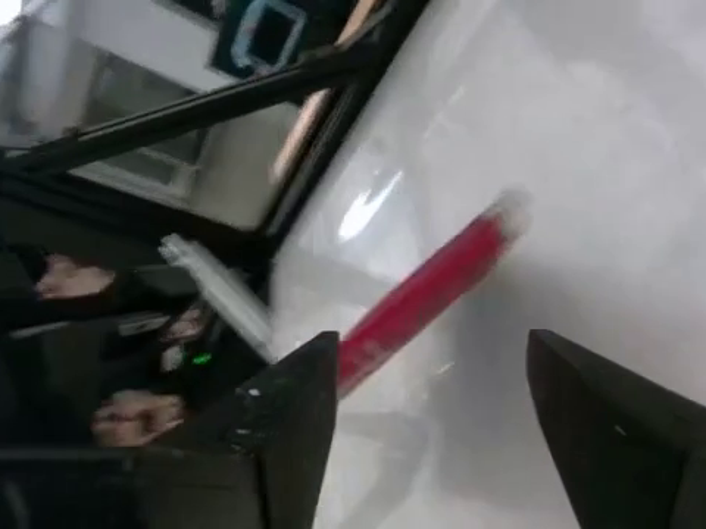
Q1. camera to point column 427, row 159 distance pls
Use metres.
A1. About 0.28 m.

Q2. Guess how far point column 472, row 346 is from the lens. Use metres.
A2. About 0.20 m.

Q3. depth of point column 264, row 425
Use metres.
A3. About 0.06 m.

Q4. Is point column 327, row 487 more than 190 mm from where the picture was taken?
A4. Yes.

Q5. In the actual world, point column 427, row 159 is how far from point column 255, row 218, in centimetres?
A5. About 26 cm.

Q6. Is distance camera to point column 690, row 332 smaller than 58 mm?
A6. No.

